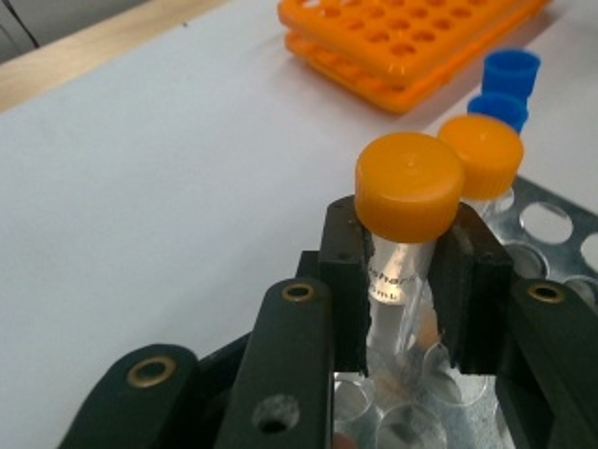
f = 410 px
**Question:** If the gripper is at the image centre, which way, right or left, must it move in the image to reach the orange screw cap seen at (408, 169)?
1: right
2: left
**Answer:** 1

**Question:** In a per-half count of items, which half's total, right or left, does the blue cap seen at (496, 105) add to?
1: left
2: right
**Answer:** 2

